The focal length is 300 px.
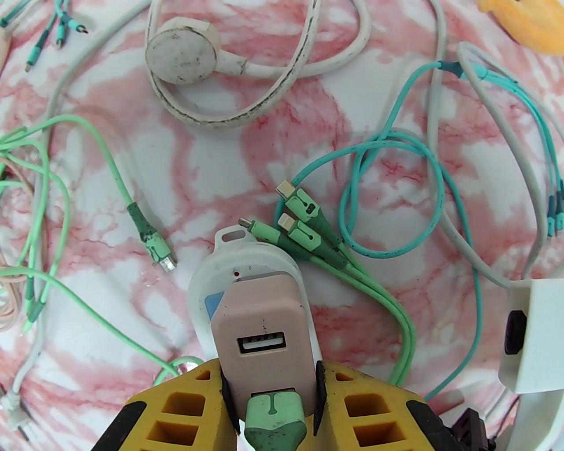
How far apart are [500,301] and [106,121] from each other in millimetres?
278

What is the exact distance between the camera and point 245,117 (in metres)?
0.132

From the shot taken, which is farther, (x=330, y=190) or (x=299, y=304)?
(x=330, y=190)

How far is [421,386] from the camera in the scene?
15.5cm

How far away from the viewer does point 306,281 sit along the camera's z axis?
149 mm

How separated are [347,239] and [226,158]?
0.072 m

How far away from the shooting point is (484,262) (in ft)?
0.501

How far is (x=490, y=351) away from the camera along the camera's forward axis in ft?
0.514

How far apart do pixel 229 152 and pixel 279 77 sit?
0.046 meters

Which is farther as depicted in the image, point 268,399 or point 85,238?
point 85,238

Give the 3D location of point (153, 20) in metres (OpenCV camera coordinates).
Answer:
(-0.069, -0.119, 0.127)

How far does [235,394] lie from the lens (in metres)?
0.073

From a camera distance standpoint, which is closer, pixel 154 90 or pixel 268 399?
pixel 268 399

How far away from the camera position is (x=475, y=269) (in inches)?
6.01

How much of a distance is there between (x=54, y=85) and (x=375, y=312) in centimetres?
24.9

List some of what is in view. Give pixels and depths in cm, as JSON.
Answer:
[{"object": "tabletop", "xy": [308, 110], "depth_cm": 14.5}, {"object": "plug", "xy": [260, 326], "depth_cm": 7.3}, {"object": "socket", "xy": [202, 286], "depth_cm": 11.6}]

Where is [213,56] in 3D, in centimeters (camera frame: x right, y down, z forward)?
(-2.8, -7.9, 11.9)

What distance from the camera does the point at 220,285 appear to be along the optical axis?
117 mm
